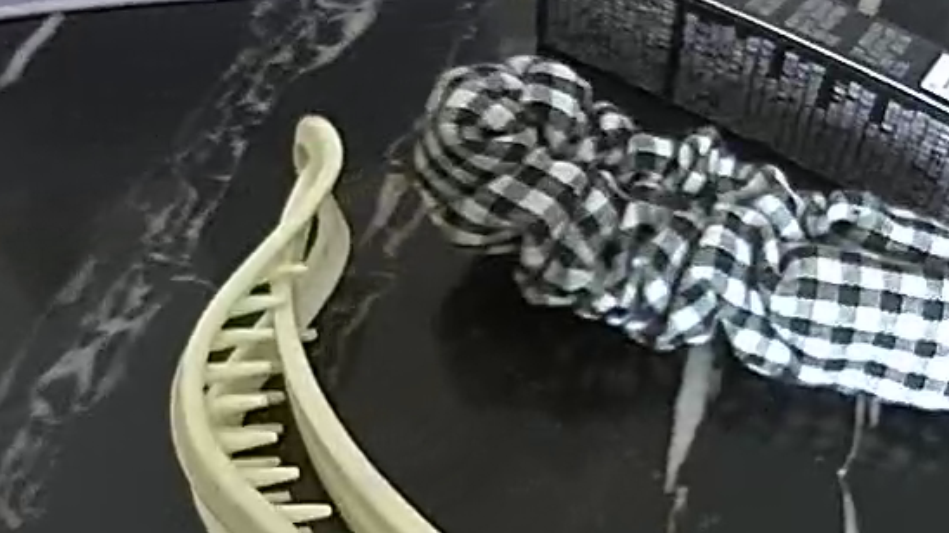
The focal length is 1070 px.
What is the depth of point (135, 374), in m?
0.163
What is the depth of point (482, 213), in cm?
14.9
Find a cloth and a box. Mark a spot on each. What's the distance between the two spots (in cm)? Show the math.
Cloth: at (681, 243), depth ≈ 14.7 cm
Box: at (863, 102), depth ≈ 16.5 cm
Difference in the image plane ≈ 4.5 cm
Depth difference = 16.5 - 14.7 = 1.8 cm
Straight-line distance = √(difference in the image plane² + depth difference²) = √(4.5² + 1.8²) = 4.8 cm
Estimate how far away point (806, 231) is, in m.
0.149
